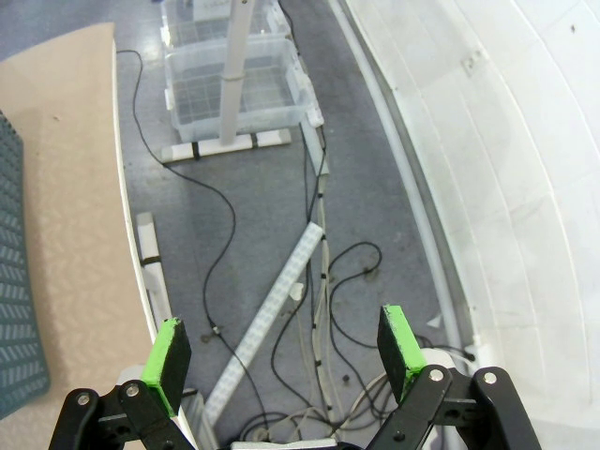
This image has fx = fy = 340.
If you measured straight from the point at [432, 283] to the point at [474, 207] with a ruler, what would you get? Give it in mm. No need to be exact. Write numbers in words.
three hundred sixty-nine millimetres
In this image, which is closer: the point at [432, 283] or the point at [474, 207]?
the point at [474, 207]
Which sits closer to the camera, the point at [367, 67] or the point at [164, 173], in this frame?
the point at [164, 173]
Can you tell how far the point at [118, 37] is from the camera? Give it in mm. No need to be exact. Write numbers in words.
one thousand two hundred seventy-eight millimetres
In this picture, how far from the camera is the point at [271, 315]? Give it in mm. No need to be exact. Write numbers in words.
one thousand one hundred fifty-four millimetres
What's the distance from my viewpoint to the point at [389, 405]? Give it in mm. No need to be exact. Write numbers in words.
one thousand one hundred seventy millimetres
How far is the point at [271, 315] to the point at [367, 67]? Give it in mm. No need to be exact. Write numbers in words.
one thousand two hundred ten millimetres
